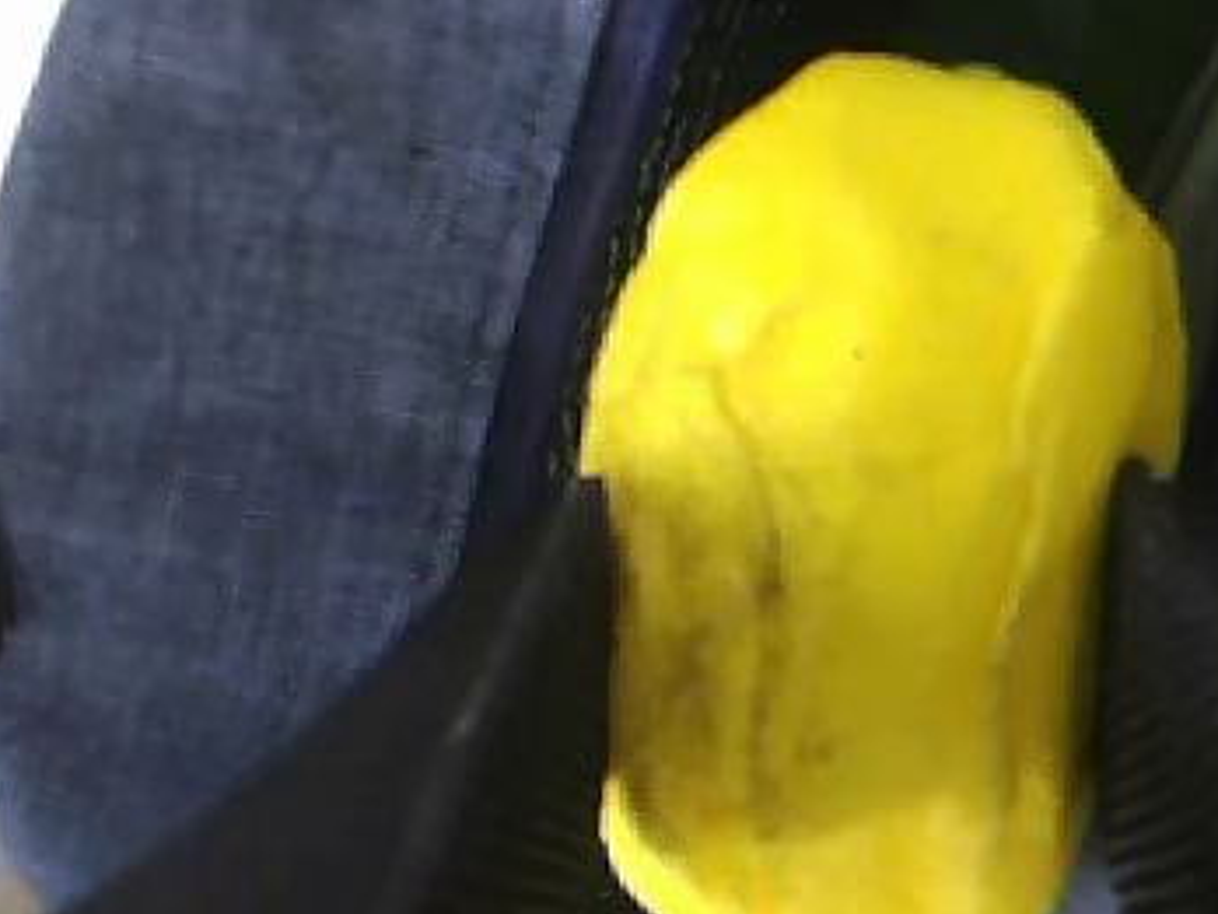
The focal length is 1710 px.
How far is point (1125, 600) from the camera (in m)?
0.107
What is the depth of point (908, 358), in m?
0.106
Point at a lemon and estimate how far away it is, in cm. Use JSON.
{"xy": [894, 348], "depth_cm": 10.6}
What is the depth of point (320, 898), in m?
0.072
